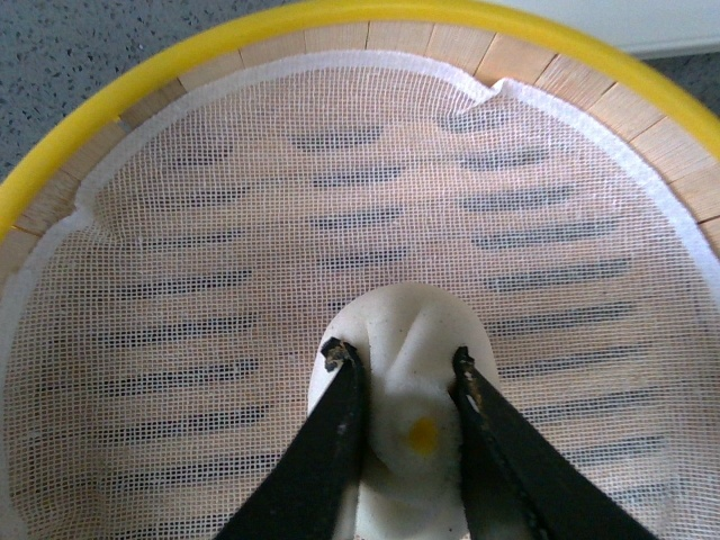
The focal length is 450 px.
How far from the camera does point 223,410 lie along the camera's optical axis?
12.9cm

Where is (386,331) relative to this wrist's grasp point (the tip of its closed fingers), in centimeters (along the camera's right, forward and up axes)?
(-0.4, -1.4, 1.1)

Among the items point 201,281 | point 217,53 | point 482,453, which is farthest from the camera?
point 201,281

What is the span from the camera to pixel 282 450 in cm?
12.7

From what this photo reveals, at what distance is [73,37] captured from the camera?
0.181 metres

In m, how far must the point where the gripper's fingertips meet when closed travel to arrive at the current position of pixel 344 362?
0.018

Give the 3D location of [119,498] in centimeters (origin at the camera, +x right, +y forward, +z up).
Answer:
(-6.5, 12.0, -6.0)

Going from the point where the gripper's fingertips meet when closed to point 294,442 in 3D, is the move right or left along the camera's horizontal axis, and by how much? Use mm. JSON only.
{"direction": "left", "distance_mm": 19}

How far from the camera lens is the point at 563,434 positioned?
0.434 ft

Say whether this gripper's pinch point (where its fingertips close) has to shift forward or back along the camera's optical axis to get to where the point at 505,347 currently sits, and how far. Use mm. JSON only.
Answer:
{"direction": "forward", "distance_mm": 35}

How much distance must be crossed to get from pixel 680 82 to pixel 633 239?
0.282 ft

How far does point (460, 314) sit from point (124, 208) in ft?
0.314

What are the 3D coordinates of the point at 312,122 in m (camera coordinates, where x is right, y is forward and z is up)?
(-0.014, 0.137, 0.047)

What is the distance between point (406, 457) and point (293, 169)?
91 millimetres

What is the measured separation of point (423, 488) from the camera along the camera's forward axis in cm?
8.0

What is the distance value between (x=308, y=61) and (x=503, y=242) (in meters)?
0.079

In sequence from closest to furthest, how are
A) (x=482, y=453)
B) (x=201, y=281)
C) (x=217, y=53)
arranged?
1. (x=482, y=453)
2. (x=217, y=53)
3. (x=201, y=281)

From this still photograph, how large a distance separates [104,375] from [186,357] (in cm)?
2.2

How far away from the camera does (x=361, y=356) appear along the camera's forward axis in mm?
88

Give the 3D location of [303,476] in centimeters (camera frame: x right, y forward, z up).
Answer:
(-0.8, 6.4, -2.8)

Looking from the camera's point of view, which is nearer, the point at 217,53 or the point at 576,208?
the point at 217,53

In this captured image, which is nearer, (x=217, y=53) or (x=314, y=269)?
(x=217, y=53)

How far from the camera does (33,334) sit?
11.2 centimetres

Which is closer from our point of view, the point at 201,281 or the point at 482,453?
the point at 482,453

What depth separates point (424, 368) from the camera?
84 mm

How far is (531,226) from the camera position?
143 mm

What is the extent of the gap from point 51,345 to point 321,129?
0.096 meters
